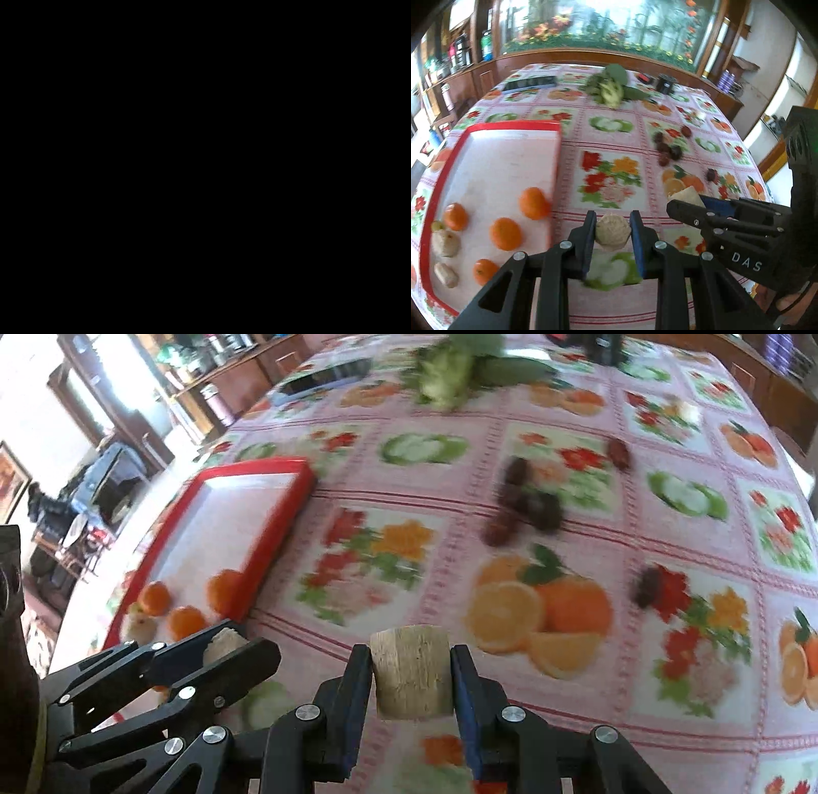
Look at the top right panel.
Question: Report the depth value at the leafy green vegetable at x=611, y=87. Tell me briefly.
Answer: 12.7 inches or so.

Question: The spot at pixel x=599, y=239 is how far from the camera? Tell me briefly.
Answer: 3.9 inches, roughly.

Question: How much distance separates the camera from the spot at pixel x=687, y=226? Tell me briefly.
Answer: Roughly 7.6 inches from the viewpoint.

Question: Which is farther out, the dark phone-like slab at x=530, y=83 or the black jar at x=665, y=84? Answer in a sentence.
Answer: The more distant is the black jar.

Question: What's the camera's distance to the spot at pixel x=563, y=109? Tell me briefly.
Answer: Depth: 11.8 inches.

